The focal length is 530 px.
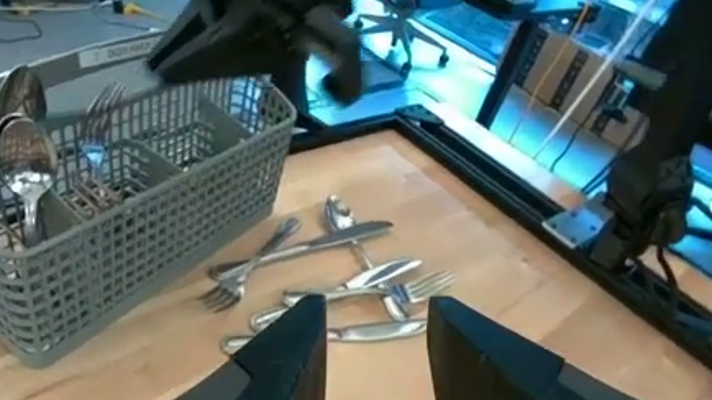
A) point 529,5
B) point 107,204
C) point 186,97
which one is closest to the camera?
point 107,204

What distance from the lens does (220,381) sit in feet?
0.22

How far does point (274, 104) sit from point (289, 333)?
0.49 meters

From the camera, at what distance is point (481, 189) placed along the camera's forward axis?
0.79m

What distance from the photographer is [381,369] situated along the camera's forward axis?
0.49 meters

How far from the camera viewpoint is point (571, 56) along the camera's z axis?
9.894 feet

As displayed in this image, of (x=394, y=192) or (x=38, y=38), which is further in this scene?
(x=38, y=38)

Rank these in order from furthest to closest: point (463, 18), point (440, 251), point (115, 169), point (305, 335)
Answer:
1. point (463, 18)
2. point (440, 251)
3. point (115, 169)
4. point (305, 335)

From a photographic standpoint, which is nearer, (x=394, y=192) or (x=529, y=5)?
(x=394, y=192)

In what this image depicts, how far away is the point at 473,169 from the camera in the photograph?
2.682 ft

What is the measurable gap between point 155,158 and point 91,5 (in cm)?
293.8

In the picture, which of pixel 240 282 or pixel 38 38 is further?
pixel 38 38

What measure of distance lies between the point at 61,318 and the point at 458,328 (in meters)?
0.38

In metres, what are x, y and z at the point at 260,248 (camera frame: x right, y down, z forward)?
(-0.106, 0.054, 0.577)

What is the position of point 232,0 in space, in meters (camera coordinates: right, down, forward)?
(-0.080, -0.128, 0.343)

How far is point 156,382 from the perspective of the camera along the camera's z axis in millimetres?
416

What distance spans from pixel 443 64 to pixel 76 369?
10.984ft

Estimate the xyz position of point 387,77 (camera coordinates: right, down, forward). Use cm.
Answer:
(17.6, -69.6, 311.7)

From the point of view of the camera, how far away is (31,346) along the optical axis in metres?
0.37

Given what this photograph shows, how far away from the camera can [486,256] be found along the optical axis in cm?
68.0

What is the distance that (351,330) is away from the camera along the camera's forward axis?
0.52 m

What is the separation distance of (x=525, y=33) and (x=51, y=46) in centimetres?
212.5

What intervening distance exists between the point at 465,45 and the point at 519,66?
125.7 cm
